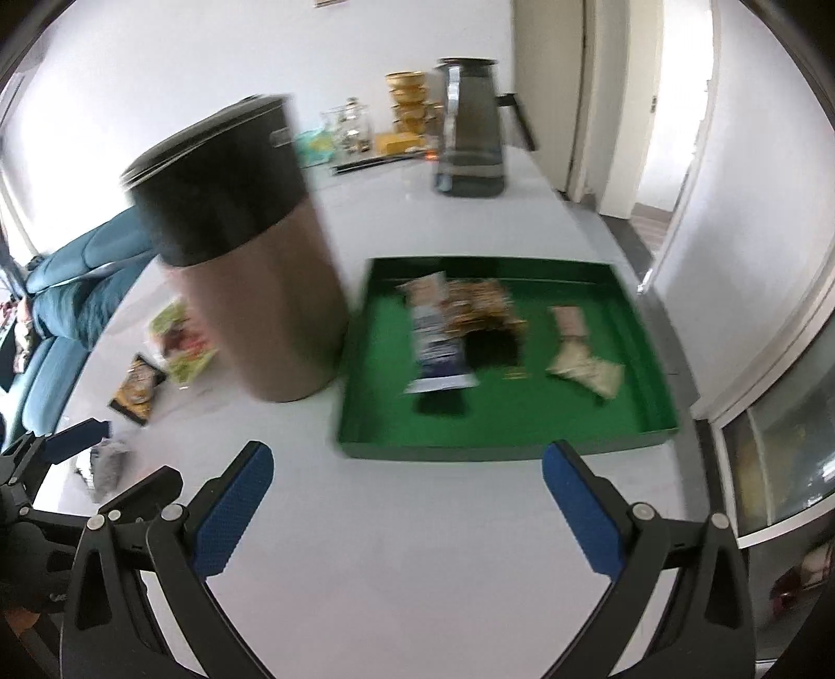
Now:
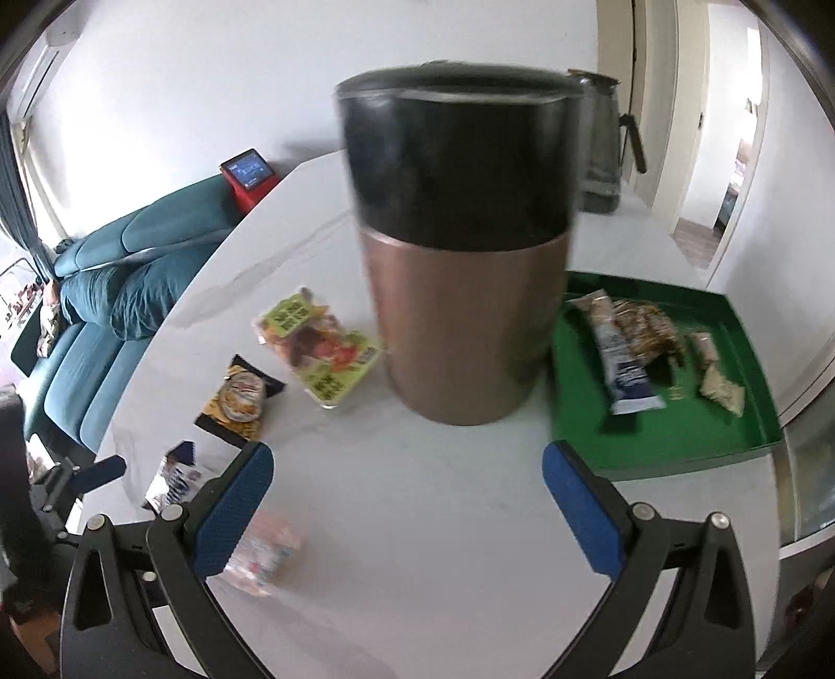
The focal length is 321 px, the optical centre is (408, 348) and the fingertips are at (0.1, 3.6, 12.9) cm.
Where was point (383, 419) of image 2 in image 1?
[225, 398]
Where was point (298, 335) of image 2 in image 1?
[168, 334]
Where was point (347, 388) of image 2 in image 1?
[195, 372]
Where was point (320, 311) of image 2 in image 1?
[186, 313]
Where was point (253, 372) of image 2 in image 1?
[147, 364]
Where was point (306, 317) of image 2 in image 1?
[175, 319]
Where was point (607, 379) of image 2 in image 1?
[413, 358]
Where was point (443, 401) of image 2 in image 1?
[251, 381]
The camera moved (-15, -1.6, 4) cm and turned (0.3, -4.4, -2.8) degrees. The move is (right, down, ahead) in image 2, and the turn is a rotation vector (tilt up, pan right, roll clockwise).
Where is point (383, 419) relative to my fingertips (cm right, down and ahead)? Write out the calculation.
In image 1: (225, 398)
Lens distortion: too large to triangulate
Depth ~ 26.9 cm
Right of the camera = (x - centre x) * depth / focal length = (383 - 408) * 26.9 / 321 = -2.1 cm
Down from the camera = (y - centre y) * depth / focal length = (419 - 348) * 26.9 / 321 = 5.9 cm
Offset = (right, down, depth) - fingertips = (-2.1, 5.9, 26.9) - (0.1, 3.6, 12.9) = (-2.2, 2.3, 14.0) cm
If I closed now, would that point be between the fingertips? no
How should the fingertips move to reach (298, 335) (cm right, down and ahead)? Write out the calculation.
In image 1: (168, 334)
Lens distortion: too large to triangulate
Depth ~ 26.3 cm
Right of the camera ~ -9.4 cm
Down from the camera ~ -1.1 cm
Offset = (right, down, depth) - fingertips = (-9.4, -1.1, 26.3) - (0.1, 3.6, 12.9) = (-9.5, -4.7, 13.4) cm
If I closed now, would that point be between the fingertips? no
